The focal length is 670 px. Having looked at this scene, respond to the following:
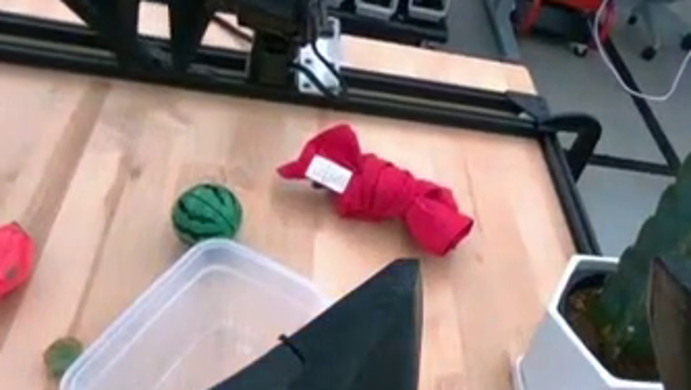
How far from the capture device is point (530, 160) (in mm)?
859

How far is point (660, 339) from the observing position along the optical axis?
93 millimetres

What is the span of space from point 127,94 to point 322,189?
25.4 centimetres

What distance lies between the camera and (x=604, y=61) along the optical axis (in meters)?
2.859

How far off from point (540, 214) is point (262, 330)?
0.363 metres

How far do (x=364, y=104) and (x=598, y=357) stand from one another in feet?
1.537

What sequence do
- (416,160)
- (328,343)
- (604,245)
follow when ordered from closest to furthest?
1. (328,343)
2. (416,160)
3. (604,245)

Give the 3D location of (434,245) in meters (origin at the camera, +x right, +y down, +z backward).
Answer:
(0.091, 0.051, -0.673)

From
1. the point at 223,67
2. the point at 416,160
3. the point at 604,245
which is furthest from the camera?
the point at 604,245

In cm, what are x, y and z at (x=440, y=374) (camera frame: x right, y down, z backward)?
(8.8, 16.2, -60.8)

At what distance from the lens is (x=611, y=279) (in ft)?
1.628

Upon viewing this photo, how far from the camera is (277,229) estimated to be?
70.7 cm

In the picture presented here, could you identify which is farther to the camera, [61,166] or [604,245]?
[604,245]

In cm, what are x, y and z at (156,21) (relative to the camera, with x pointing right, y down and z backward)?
(-24.1, -22.8, -92.6)

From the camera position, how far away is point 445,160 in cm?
82.9

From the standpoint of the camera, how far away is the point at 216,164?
75.7cm

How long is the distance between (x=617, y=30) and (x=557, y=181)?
2679 mm

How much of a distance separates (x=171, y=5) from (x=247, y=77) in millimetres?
331

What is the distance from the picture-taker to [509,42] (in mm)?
2727

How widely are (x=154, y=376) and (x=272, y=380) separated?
0.529 meters

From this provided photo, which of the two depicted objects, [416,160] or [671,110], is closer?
[416,160]

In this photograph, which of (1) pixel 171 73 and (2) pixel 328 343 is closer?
(2) pixel 328 343

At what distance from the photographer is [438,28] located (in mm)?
2549
